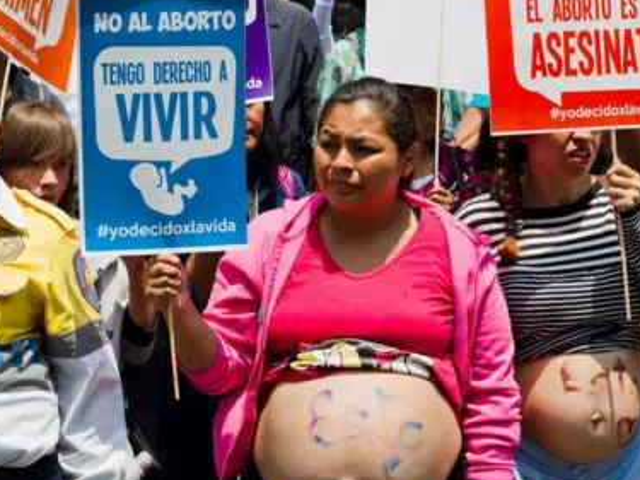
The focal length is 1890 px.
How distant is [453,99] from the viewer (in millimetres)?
6919

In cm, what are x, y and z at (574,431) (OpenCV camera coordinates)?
(67, 51, 500)

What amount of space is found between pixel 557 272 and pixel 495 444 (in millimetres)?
564

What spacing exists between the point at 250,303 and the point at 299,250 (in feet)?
0.61

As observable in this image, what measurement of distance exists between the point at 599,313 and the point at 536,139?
1.77 ft

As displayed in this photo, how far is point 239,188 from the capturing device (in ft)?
15.4

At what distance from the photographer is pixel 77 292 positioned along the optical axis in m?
4.66

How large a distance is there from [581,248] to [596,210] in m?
0.12

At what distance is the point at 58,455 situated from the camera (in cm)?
467

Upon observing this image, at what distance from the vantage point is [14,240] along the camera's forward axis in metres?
4.61

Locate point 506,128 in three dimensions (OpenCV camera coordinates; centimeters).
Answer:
(51, -30, 518)

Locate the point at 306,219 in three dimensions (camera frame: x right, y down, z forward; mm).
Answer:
(-35, -53, 4861)

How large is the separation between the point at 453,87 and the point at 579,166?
1.05 metres

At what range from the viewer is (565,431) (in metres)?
5.01

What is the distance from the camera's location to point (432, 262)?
15.7 ft

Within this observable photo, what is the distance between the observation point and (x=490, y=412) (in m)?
4.77

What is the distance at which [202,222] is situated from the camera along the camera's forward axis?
4661 millimetres

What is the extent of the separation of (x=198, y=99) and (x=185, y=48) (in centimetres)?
13
